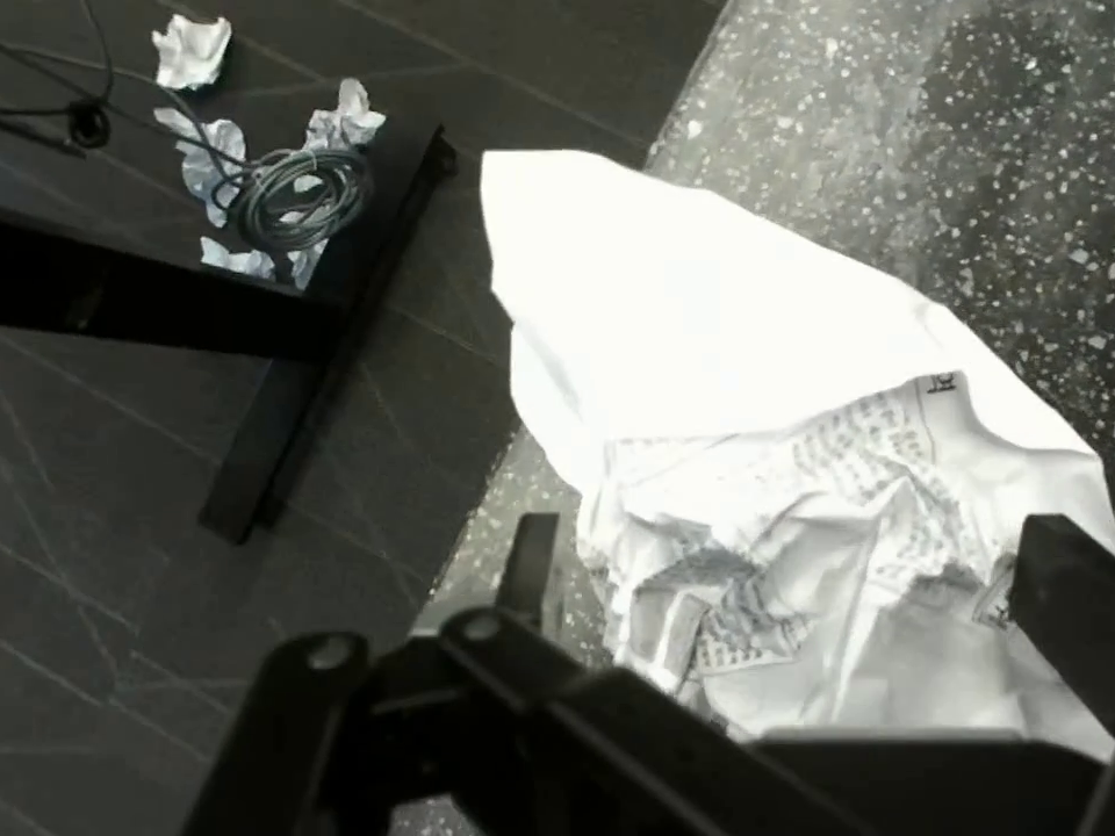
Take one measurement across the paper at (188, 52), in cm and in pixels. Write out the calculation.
Real size: about 9.3 cm
Opposite edges: (157, 50), (223, 55)
Size in the image = sqrt((223 - 157)^2 + (55 - 50)^2) = 66 px
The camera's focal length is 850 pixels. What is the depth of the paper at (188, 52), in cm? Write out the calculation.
Depth = focal length * real size / size in the image = 850 * 9.3 / 66 = 119.8 cm
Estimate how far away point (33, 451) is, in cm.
124.7
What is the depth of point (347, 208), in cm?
106.0
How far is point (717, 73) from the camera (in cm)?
23.1
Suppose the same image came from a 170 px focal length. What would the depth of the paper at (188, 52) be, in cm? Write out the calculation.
Depth = focal length * real size / size in the image = 170 * 9.3 / 66 = 24.0 cm
